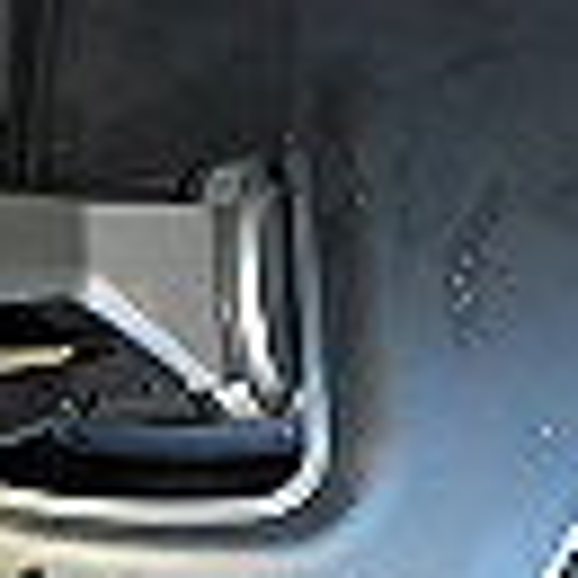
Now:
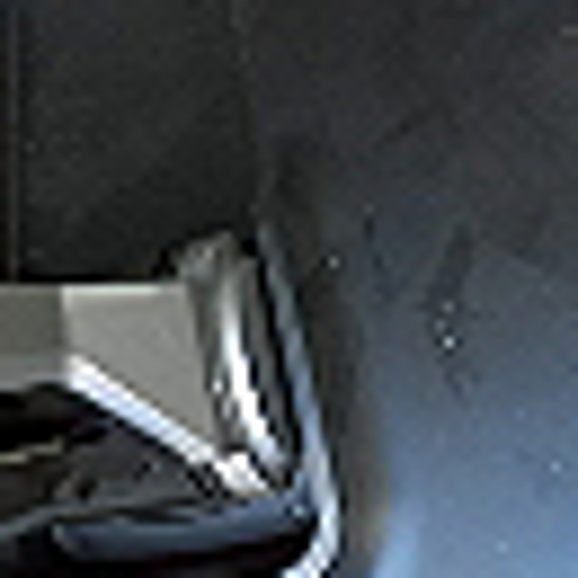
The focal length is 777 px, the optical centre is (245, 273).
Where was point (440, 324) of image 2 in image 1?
[458, 278]
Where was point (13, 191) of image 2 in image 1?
[42, 77]
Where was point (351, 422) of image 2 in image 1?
[352, 362]
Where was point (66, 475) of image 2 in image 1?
[68, 393]
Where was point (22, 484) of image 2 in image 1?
[25, 396]
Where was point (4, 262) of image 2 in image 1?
[26, 150]
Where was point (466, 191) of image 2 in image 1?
[507, 145]
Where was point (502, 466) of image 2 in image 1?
[496, 425]
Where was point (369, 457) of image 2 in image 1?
[366, 397]
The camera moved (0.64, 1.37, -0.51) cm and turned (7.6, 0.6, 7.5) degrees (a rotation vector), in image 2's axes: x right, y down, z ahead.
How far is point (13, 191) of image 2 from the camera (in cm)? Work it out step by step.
Same point in image 1: (42, 77)
Lens distortion: small
With the camera's turn undone = (42, 77) rotated by (-7.6, -0.6, -7.5) degrees = (21, 211)
Parallax in y = 211 - 191 = 20 px
Pixels from centre = 211 - 273 = -62 px
Depth = (focal length * move down - pixels from centre * move ahead) / parallax = (777 * 1.37 - (-62) * (-0.51)) / 20 = (1064.49 - 31.62) / 20 = 1032.87 / 20 = 51.6 cm
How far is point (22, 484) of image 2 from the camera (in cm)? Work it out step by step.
Same point in image 1: (25, 396)
Lens distortion: small
With the camera's turn undone = (25, 396) rotated by (-7.6, -0.6, -7.5) degrees = (34, 534)
Parallax in y = 534 - 484 = 50 px
Pixels from centre = 534 - 273 = 261 px
Depth = (focal length * move down - pixels from centre * move ahead) / parallax = (777 * 1.37 - 261 * (-0.51)) / 50 = (1064.49 - (-133.11)) / 50 = 1197.6 / 50 = 24.0 cm
